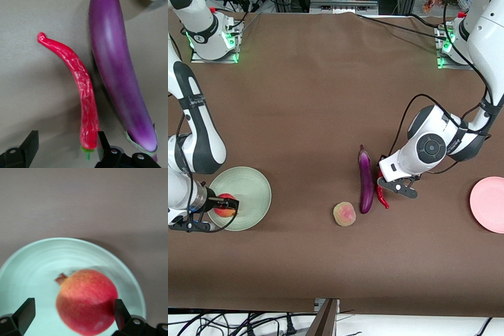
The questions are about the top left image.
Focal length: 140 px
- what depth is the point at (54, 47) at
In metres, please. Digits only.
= 0.160
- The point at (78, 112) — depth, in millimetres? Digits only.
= 190
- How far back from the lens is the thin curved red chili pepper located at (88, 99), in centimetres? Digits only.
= 16.8
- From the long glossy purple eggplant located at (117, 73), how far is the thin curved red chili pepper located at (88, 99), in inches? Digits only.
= 1.8
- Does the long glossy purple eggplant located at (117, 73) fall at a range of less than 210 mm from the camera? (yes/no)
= Yes.
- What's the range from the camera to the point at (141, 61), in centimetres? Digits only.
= 19.3
